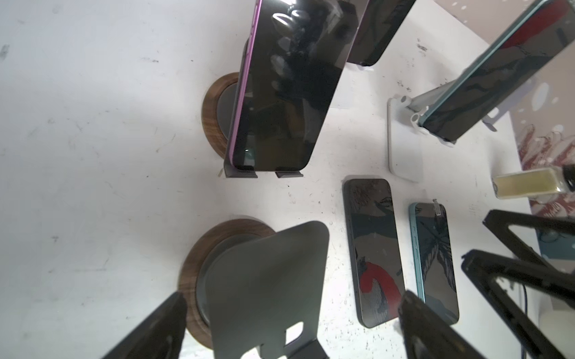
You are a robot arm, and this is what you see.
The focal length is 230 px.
Q1. Work out how far the spot at pixel (150, 199) is from the camera's viewpoint. Use inches.
A1. 7.0 inches.

Q2. Tell which is farther away: the spot at pixel (238, 180) or the empty stand at (266, 289).
A2. The spot at pixel (238, 180).

Q3. What is the distance between the empty stand at (266, 289) and the spot at pixel (425, 3), measured point to point? Use inches.
A3. 23.6 inches.

Q4. Measure how far the spot at pixel (150, 199) and the spot at pixel (100, 269) are from each other. Use inches.
A4. 2.0 inches.

Q5. Estimate depth: the spot at pixel (139, 320). Use inches.
A5. 6.4 inches.

